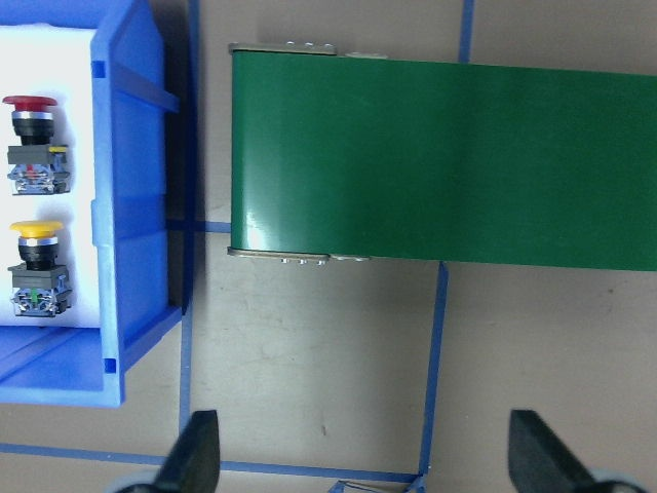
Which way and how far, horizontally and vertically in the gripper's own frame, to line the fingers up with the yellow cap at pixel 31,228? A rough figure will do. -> Left by 26 cm, then up by 5 cm
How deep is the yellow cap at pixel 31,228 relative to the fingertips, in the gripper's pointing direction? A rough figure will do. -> 24 cm
